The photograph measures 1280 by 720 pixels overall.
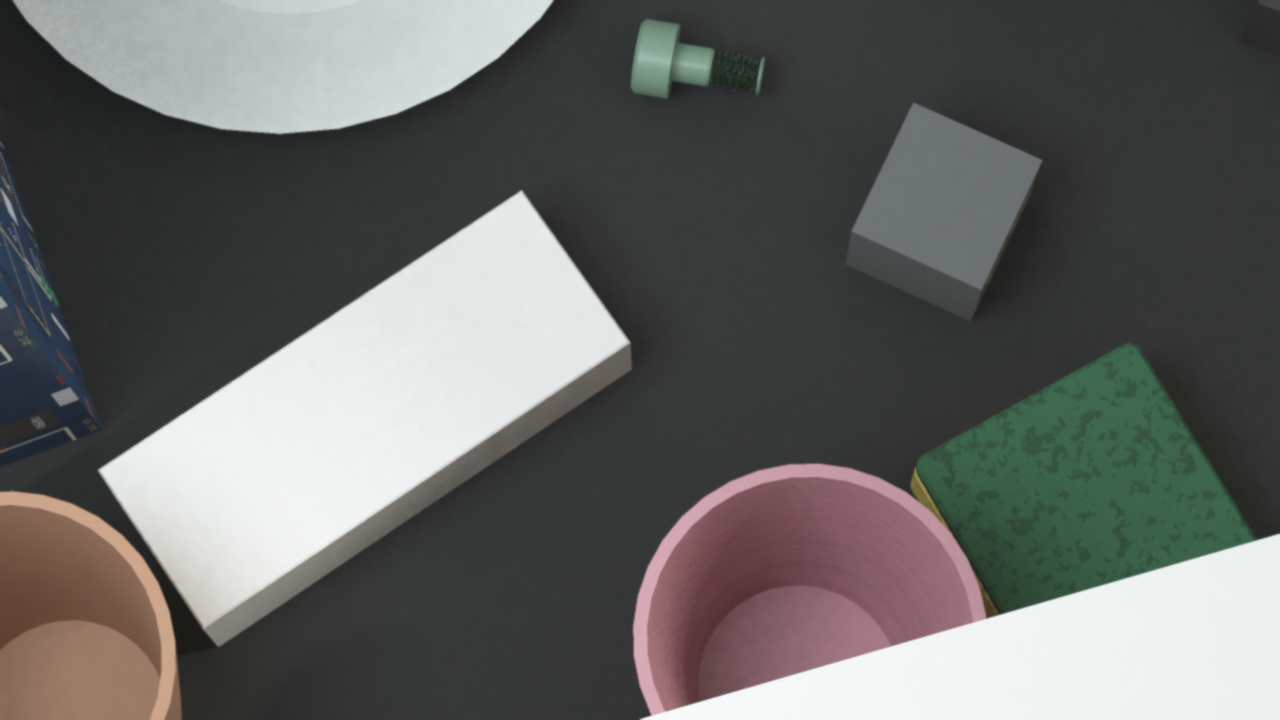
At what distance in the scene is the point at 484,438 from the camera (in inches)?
30.89

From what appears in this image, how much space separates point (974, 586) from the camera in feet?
2.380

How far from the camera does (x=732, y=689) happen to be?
2.601 feet

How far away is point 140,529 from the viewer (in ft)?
2.559

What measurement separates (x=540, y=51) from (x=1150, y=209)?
16.1 centimetres

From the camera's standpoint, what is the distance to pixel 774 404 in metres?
0.814

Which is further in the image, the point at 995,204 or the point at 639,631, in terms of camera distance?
the point at 995,204

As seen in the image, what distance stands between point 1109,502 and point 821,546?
7.1 centimetres

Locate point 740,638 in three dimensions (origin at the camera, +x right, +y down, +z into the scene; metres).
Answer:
(0.025, 0.068, 0.796)

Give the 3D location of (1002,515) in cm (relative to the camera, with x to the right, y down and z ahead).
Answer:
(8.7, 3.7, 78.1)

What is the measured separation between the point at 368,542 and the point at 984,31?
205 millimetres

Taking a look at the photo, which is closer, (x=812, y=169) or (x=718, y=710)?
(x=718, y=710)

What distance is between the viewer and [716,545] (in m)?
0.752

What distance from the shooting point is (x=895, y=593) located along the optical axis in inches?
30.41

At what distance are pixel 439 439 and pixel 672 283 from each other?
0.078 metres

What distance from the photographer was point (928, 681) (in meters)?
0.377

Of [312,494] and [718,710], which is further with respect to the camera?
[312,494]
